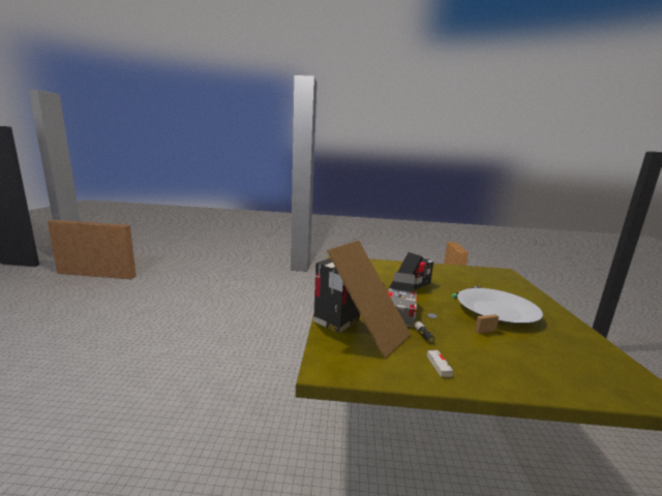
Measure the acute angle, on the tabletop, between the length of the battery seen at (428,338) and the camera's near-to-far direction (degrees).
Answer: 13°
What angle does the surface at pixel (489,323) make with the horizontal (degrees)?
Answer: 90°
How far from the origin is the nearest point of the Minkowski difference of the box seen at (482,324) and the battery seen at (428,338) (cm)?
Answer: 12.3 cm
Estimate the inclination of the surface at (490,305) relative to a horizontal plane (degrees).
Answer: 1°
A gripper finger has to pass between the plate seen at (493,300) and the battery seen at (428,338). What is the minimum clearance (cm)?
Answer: 15.2 cm
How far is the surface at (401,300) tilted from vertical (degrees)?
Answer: 90°
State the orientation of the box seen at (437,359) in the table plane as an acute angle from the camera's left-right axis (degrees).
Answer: 83°
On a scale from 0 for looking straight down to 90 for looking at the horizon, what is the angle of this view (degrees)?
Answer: 74°
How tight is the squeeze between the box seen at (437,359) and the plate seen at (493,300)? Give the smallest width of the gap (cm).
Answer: 21.1 cm
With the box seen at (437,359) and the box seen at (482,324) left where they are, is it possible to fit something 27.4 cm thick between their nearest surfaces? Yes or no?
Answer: No
